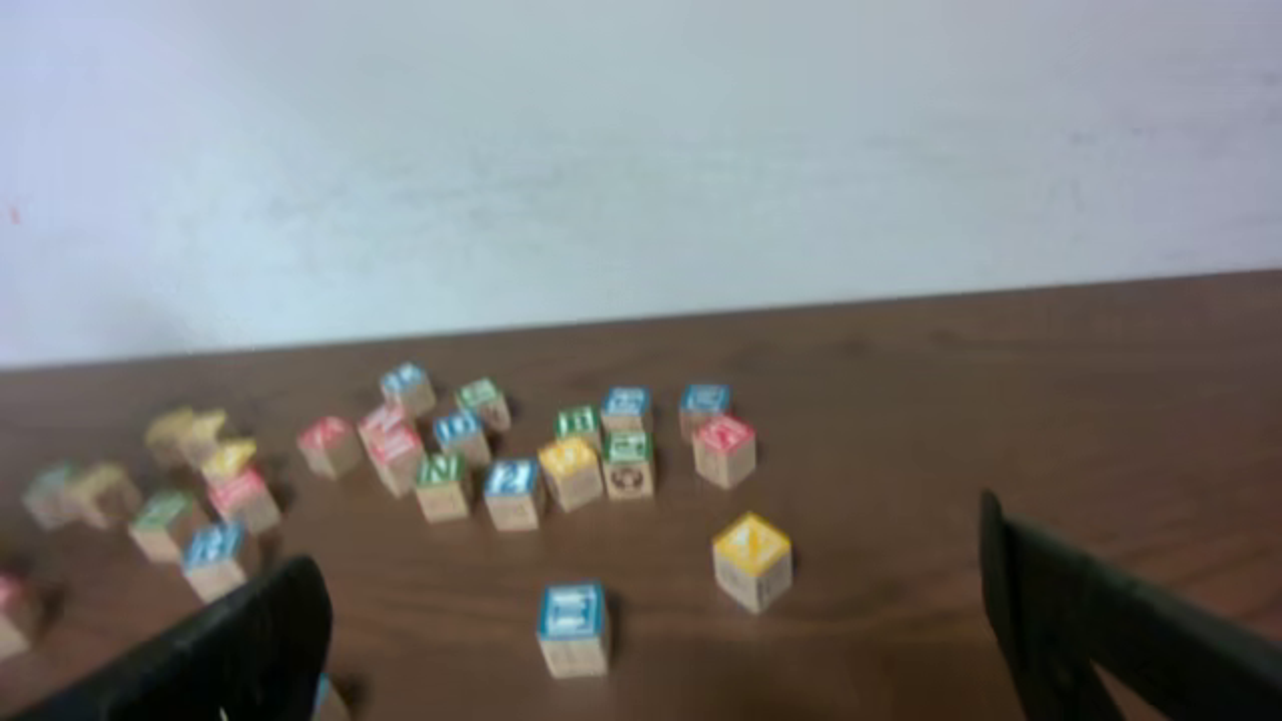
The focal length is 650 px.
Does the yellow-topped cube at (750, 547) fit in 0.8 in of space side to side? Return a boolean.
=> false
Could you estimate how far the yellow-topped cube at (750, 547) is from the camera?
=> Somewhere near 34.0 cm.
